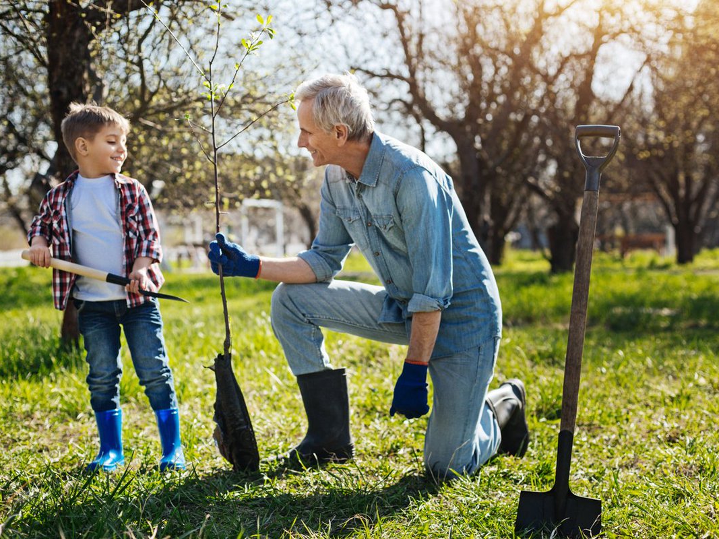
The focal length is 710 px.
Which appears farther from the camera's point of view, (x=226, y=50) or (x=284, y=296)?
(x=226, y=50)

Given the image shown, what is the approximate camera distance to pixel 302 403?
3.96 meters

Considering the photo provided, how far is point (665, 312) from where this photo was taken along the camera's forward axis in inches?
281

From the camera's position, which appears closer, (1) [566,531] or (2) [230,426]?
(1) [566,531]

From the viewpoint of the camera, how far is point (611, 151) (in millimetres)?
2264

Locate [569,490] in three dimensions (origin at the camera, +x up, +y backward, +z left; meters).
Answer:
(-0.73, -2.37, -0.70)

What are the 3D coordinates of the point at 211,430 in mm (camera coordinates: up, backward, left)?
(-800, -3546, 738)

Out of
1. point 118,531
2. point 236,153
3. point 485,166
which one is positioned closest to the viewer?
point 118,531

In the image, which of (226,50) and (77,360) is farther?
(226,50)

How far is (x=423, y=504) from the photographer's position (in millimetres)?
2509

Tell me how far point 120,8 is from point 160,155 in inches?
63.5

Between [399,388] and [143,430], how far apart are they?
1639 mm

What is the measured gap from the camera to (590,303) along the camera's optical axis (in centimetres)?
771

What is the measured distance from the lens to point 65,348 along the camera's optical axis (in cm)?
503

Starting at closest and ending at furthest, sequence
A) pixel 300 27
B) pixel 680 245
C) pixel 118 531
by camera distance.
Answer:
pixel 118 531, pixel 300 27, pixel 680 245

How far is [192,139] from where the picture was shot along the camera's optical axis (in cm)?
605

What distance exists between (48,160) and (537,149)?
7.57m

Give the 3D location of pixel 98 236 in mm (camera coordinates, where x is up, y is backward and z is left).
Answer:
(143, -3111, 1140)

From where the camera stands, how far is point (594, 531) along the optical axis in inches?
91.0

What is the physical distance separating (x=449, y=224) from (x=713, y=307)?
5653 mm

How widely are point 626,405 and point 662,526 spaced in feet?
5.23

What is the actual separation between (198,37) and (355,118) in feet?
10.6

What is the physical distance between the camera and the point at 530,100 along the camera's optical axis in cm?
1031
